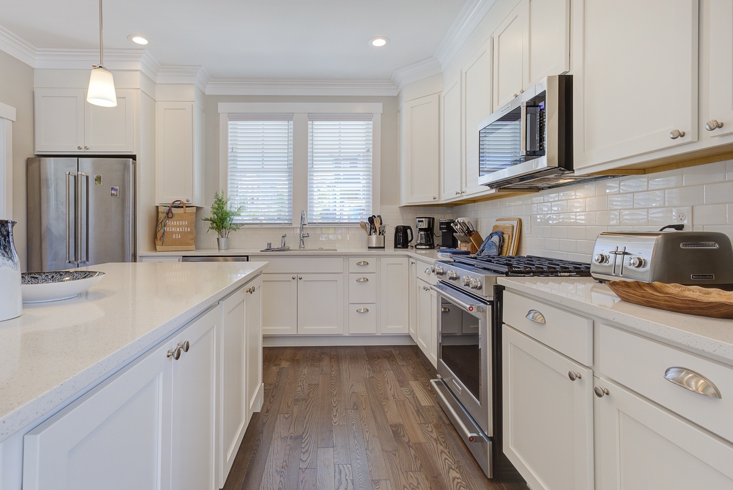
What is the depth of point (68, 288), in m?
1.104
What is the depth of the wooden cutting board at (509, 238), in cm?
262.9
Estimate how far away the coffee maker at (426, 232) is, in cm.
374.8
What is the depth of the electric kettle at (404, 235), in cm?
399.4
